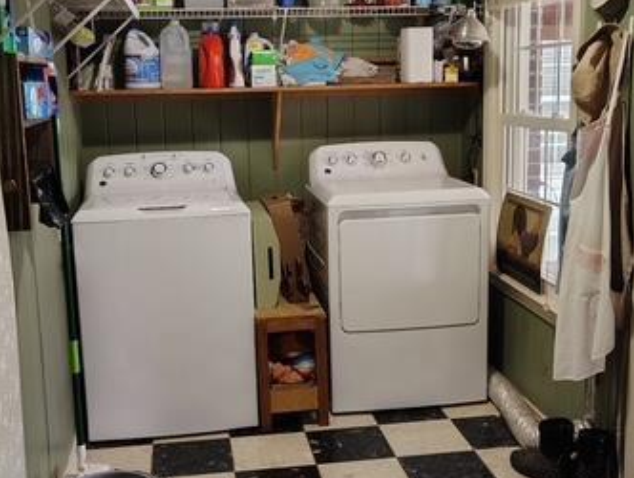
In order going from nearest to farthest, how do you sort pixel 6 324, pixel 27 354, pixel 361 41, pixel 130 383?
pixel 6 324 → pixel 27 354 → pixel 130 383 → pixel 361 41

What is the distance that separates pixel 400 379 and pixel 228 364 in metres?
0.74

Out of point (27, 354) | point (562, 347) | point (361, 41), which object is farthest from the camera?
point (361, 41)

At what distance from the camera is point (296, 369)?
3301 millimetres

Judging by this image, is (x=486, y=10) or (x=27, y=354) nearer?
(x=27, y=354)

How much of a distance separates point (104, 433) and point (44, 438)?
75cm

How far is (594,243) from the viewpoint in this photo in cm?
251

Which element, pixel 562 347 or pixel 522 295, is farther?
pixel 522 295

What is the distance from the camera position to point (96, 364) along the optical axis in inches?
122

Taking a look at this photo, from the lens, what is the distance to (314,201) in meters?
3.66

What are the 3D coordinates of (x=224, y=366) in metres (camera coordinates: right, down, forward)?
(-0.37, 0.50, 3.21)

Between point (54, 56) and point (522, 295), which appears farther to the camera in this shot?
point (522, 295)

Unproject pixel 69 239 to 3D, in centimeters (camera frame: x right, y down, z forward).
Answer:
(-93, 0, 303)

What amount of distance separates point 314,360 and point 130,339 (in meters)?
0.75

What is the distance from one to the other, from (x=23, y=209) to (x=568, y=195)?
174cm

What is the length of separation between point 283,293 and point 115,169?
3.04 feet

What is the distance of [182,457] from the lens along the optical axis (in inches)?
121

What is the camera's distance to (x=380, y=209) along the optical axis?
3305 millimetres

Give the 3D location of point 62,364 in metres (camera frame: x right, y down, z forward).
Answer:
(-0.92, 0.45, 2.88)

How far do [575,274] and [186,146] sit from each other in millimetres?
1975

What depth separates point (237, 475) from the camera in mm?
2921

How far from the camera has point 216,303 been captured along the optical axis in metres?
3.15

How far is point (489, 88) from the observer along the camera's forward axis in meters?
3.68
